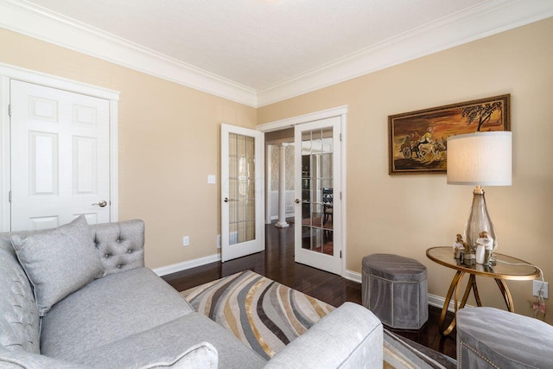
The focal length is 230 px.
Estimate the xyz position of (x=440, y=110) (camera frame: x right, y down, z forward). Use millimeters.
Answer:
(1540, -699, 2207)

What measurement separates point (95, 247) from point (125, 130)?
1465mm

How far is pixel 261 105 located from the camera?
3957mm

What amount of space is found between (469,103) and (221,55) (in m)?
2.61

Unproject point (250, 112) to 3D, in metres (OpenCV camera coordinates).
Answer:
(-0.44, -1.21, 3.95)

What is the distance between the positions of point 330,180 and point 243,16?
202cm

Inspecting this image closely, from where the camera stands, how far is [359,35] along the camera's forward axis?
243 cm

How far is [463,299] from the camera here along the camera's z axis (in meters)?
1.78

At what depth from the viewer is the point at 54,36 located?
222cm

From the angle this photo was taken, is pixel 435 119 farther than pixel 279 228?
No

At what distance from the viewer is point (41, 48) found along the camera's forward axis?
2176 mm

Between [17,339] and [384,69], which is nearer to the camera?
[17,339]

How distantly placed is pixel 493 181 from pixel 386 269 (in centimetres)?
97

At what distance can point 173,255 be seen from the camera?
119 inches

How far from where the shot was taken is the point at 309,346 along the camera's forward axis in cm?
66

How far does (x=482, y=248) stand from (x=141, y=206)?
322cm

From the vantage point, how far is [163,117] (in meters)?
2.95

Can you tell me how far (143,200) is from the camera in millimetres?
2791

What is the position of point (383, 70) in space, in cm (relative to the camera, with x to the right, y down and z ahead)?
(118, -126, 260)

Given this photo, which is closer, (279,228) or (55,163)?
(55,163)

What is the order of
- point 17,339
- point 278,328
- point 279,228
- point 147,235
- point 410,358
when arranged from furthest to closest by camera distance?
1. point 279,228
2. point 147,235
3. point 278,328
4. point 410,358
5. point 17,339

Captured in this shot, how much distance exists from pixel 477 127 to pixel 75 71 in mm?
3817

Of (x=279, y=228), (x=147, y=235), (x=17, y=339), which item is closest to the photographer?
(x=17, y=339)
